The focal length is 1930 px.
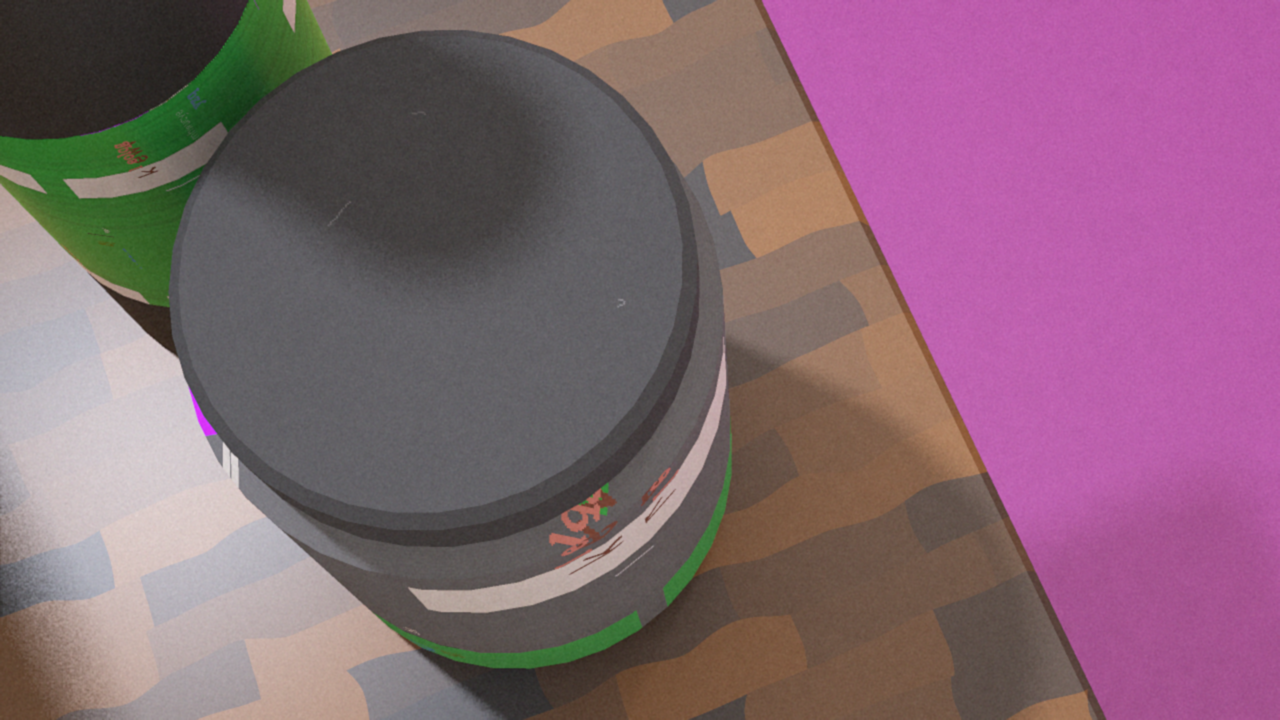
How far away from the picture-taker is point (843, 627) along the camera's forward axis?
36.6 centimetres

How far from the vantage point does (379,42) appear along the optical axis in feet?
0.929

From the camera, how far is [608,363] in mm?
266

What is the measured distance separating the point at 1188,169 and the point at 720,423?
3.026 feet

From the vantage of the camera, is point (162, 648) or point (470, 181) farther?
point (162, 648)

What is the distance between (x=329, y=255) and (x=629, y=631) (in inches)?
4.56

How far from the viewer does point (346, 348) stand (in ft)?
0.882

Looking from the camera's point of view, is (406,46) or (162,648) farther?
(162,648)

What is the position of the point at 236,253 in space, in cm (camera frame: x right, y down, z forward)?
(-5.7, -1.5, 27.4)

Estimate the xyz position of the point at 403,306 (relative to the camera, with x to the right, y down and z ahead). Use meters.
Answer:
(-0.033, -0.007, 0.270)

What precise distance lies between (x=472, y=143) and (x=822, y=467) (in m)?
0.127

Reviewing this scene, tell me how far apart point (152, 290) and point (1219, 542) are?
0.875 metres

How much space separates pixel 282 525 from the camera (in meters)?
0.282

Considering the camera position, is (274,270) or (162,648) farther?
(162,648)

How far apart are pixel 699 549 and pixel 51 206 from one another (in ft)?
0.423

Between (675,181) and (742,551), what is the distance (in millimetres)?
117

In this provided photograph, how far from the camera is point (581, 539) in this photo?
0.279 metres

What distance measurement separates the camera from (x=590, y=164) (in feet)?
0.902

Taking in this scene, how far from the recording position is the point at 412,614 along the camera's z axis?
1.031 feet

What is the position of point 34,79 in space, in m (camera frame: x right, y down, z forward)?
(-0.082, -0.038, 0.262)

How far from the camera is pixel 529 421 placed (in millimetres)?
264
